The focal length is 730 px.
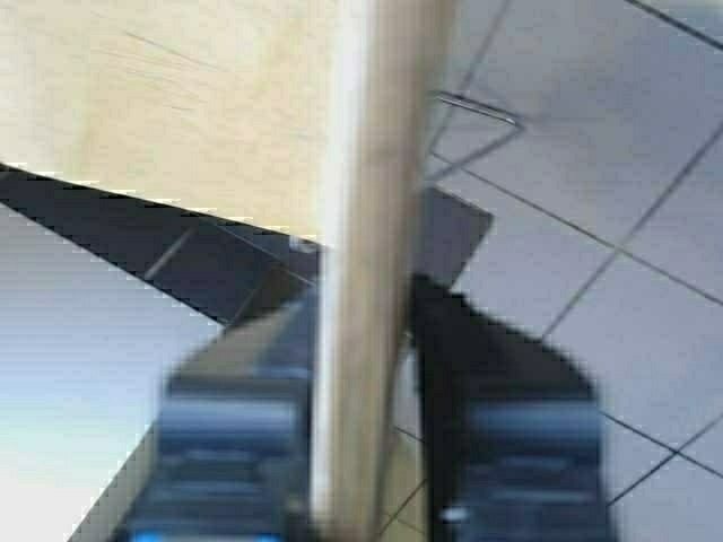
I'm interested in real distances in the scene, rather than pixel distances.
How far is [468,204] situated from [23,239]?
60.5 cm

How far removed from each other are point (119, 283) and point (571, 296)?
635 millimetres

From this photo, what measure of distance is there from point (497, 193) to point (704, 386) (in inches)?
16.97

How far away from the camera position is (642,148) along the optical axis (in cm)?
89.1

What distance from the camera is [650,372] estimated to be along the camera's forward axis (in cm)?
108.8

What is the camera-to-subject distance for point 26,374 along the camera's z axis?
33.85 inches

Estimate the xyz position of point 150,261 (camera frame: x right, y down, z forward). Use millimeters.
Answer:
(-352, 11, 1081)

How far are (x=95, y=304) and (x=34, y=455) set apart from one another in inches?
8.91

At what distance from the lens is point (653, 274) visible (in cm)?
98.9

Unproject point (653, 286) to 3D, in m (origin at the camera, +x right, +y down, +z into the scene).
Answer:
(0.361, 0.044, 1.000)

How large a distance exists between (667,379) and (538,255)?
0.925 ft

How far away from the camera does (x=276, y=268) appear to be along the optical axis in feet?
3.799

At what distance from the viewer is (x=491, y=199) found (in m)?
1.000

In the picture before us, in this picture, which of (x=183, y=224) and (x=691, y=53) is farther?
(x=183, y=224)

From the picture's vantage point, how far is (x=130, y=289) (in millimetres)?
1011

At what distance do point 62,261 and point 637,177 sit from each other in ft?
2.508

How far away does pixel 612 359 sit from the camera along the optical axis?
3.596ft

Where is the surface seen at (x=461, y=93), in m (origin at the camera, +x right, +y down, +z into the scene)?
(0.091, -0.203, 0.922)

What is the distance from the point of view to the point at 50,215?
1.047 metres
